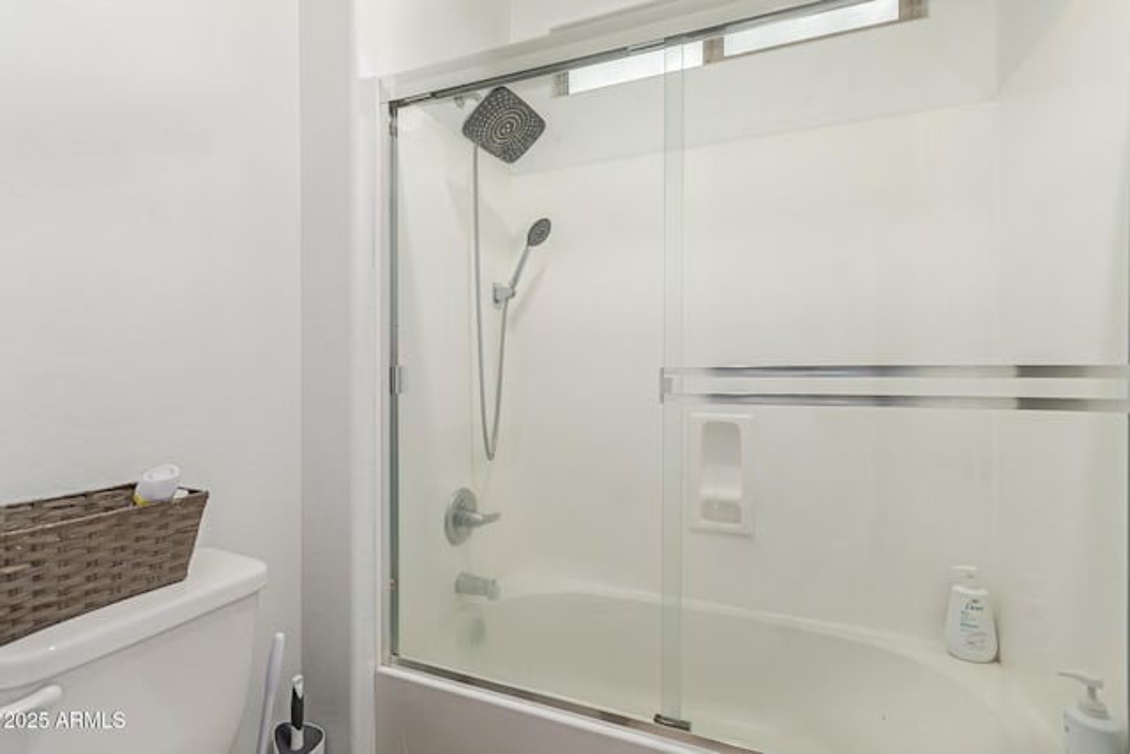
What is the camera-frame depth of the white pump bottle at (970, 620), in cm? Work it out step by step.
Edge pixels: (971, 566), (971, 662)
Real span parallel to the image plane ≈ 20.5 cm
Apparent span = 662 − 566 = 96 px
Focal length ≈ 570 px
Distance = focal length × real span / apparent span = 570 × 20.5 / 96 = 121.7 cm
